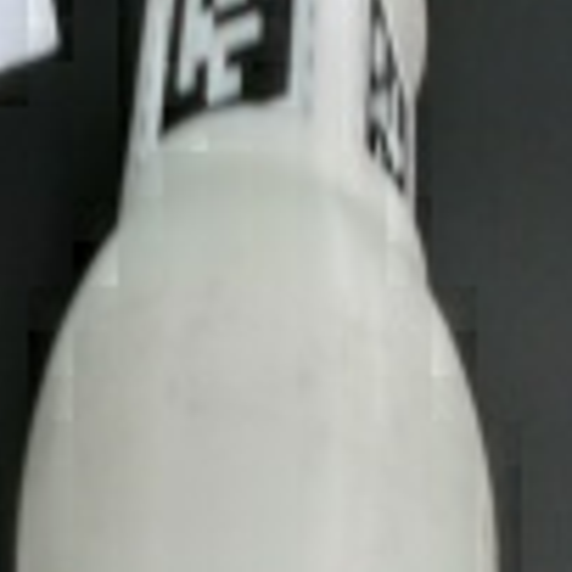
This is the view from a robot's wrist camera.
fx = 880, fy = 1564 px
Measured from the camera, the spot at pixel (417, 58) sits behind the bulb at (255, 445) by six centimetres.
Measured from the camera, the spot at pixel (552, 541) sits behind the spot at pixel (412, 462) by six centimetres.
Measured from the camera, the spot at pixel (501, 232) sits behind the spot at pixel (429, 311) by six centimetres.
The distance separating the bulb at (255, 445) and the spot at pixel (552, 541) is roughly nine centimetres.
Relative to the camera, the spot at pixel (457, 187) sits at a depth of seventeen centimetres.
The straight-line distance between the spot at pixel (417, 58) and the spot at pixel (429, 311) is five centimetres.
